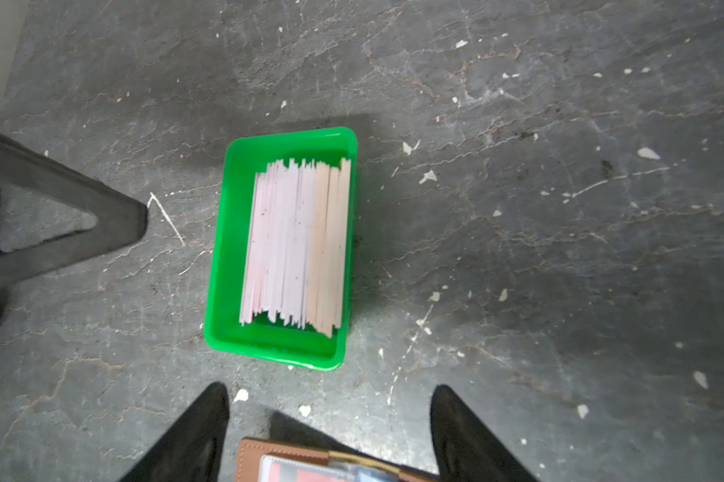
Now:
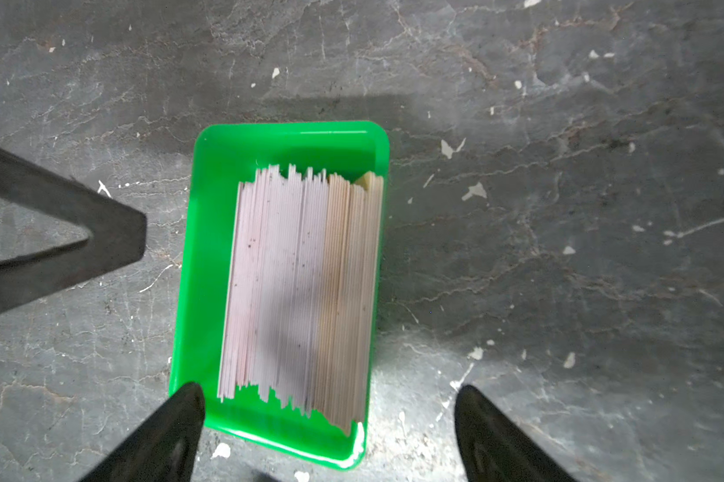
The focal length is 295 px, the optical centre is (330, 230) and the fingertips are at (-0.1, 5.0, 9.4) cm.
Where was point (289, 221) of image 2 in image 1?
[290, 195]
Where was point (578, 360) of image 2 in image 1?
[510, 294]
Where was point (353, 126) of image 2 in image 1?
[332, 131]
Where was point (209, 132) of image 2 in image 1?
[235, 143]
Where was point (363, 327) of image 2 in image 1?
[340, 260]
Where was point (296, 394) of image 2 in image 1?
[294, 312]
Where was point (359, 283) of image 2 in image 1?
[337, 230]
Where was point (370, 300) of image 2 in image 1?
[344, 241]
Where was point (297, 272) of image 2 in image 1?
[295, 228]
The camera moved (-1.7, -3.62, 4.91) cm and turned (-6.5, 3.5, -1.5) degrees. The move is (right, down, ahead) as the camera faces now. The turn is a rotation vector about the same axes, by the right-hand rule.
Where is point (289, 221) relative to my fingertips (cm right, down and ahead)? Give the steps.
Match in image 1: (290, 195)
Lens distortion: small
Without the rotation = (290, 195) rotated by (6.5, -3.5, 1.5) degrees = (272, 159)
Parallax in y = 159 - 221 = -62 px
Pixels from centre = 159 - 230 = -71 px
Depth = (focal length * move down - pixels from centre * move ahead) / parallax = (295 * (-3.62) - (-71) * 4.91) / (-62) = (-1067.9 - (-348.61)) / (-62) = -719.29 / (-62) = 11.6 cm
Right of the camera = (x - centre x) * depth / focal length = (289 - 330) * 11.6 / 295 = -1.6 cm
Down from the camera = (y - centre y) * depth / focal length = (221 - 230) * 11.6 / 295 = -0.4 cm
From the fingertips = (right, down, depth) - fingertips = (-1.6, -0.4, 11.6) - (-0.1, 5.0, 9.4) = (-1.5, -5.4, 2.2) cm
Is that point where the fingertips would close? no
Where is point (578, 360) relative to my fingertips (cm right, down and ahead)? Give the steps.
Match in image 1: (510, 294)
Lens distortion: small
Without the rotation = (510, 294) rotated by (6.5, -3.5, 1.5) degrees = (482, 262)
Parallax in y = 262 - 360 = -98 px
Pixels from centre = 262 - 230 = 32 px
Depth = (focal length * move down - pixels from centre * move ahead) / parallax = (295 * (-3.62) - 32 * 4.91) / (-98) = (-1067.9 - 157.12) / (-98) = -1225.02 / (-98) = 12.5 cm
Right of the camera: about 10.6 cm
Down from the camera: about 5.2 cm
From the fingertips = (right, down, depth) - fingertips = (10.6, 5.2, 12.5) - (-0.1, 5.0, 9.4) = (10.7, 0.2, 3.1) cm
Is that point where the fingertips would close? no
